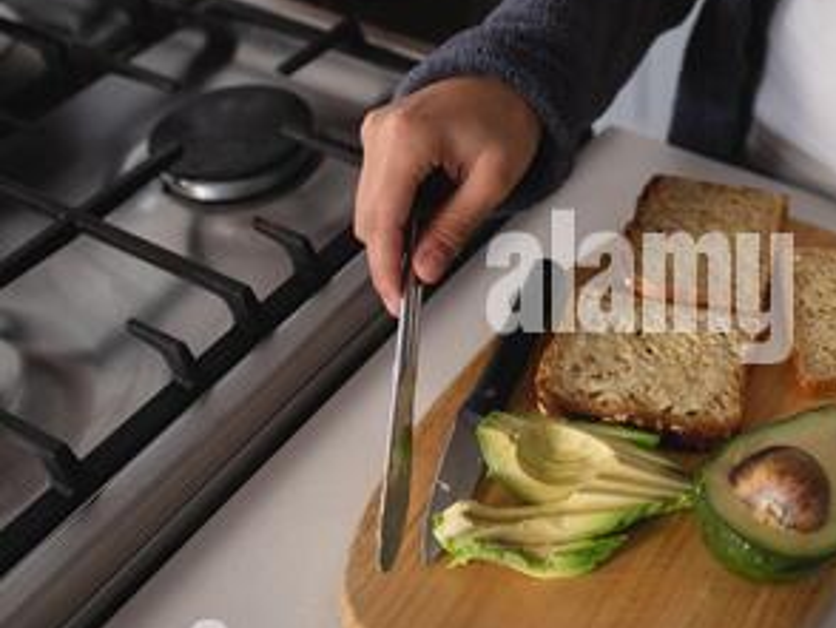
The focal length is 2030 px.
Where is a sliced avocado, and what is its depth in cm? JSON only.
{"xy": [575, 507], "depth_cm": 95.5}
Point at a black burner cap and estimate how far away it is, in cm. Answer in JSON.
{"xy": [234, 143], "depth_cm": 114.4}
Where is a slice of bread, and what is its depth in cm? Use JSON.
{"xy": [649, 379], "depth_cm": 103.3}
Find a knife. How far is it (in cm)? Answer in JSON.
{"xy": [405, 379], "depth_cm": 95.5}
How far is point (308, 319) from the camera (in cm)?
104.6
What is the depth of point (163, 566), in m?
0.96
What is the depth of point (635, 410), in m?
1.01
